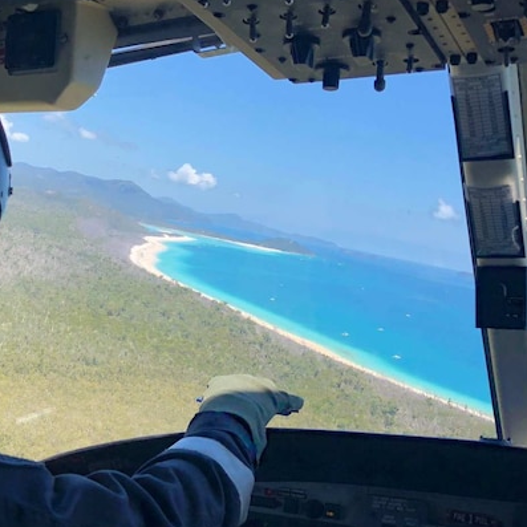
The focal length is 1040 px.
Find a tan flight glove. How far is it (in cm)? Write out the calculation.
Position in the image: (250, 402)
Edge pixels: (206, 390), (298, 410)
Apparent size = sqrt((298 - 206)^2 + (410 - 390)^2) = 94 px
Physical size: about 10.4 cm
Distance = focal length * physical size / apparent size = 1040 * 10.4 / 94 = 115.1 cm
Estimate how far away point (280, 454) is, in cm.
150.8
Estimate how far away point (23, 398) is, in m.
1.820
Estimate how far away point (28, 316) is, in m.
1.965
